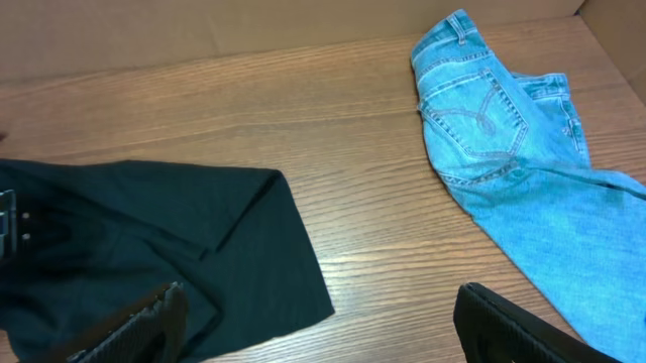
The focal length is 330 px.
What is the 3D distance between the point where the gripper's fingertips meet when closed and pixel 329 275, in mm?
330

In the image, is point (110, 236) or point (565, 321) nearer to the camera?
point (565, 321)

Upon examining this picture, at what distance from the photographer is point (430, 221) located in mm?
441

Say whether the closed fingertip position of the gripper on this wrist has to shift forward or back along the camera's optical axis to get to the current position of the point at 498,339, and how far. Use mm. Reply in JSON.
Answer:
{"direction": "back", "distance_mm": 20}

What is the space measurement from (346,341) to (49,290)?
0.374 meters

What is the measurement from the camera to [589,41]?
0.577 meters

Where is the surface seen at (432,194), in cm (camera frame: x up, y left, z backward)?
(-2.0, -15.8, -45.9)

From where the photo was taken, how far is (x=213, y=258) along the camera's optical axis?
42.4cm

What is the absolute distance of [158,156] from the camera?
19.41 inches

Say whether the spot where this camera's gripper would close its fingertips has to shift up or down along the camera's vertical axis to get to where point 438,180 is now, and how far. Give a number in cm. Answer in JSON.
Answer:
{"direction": "up", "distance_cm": 3.4}

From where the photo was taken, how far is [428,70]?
1.647 feet

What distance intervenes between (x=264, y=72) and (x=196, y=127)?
0.151 m

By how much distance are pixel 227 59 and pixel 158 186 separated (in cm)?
25.7

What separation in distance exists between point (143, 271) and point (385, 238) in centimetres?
31.5

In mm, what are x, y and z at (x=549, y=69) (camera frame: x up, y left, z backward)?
(189, -391, -552)

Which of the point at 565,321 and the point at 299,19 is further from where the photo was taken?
the point at 299,19

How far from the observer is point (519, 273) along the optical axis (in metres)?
0.410

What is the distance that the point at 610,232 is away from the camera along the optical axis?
0.390 meters

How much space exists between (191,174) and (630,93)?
703 millimetres

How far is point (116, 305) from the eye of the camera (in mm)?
399

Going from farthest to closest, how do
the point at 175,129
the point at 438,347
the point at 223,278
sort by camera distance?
the point at 175,129 → the point at 223,278 → the point at 438,347

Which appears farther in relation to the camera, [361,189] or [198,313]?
[361,189]

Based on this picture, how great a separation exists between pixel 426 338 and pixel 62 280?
45.7 centimetres

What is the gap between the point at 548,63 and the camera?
55.8 cm

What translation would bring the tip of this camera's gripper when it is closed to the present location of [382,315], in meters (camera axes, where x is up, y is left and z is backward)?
(-0.128, -0.075, -0.298)

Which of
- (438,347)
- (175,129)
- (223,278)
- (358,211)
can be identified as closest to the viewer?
(438,347)

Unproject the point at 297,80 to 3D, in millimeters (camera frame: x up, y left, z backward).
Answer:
(169, 38, -551)
